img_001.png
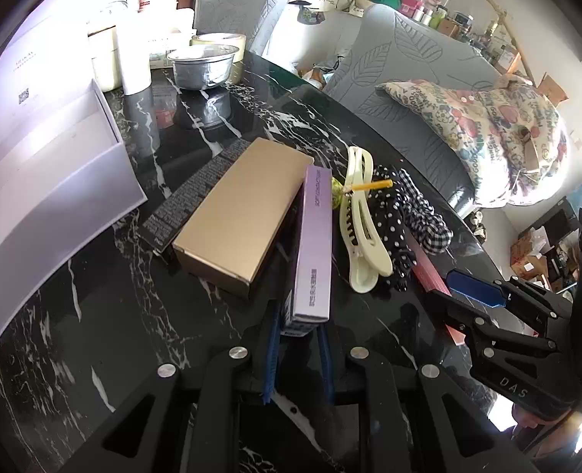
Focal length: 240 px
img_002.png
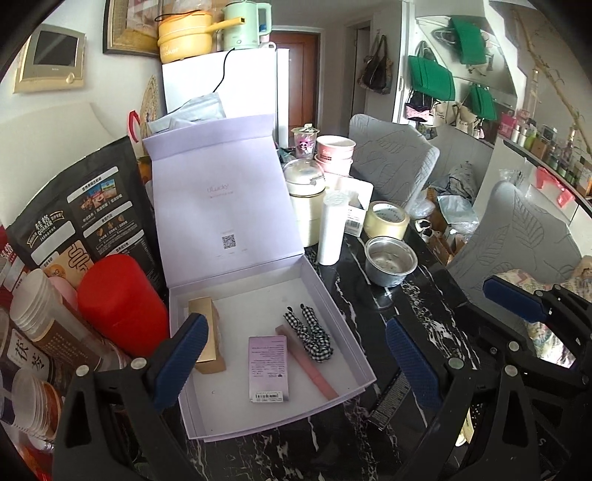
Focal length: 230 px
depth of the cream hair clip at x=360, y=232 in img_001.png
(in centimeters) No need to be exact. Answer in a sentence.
Its depth is about 15 cm.
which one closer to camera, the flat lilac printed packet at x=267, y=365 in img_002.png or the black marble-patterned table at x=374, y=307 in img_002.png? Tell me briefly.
The flat lilac printed packet, it seems.
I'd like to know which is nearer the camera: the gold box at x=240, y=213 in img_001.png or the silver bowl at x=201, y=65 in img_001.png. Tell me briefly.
The gold box, by the look of it.
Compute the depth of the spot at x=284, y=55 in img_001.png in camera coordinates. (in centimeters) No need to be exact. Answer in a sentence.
The camera is 160 cm from the spot at x=284, y=55 in img_001.png.
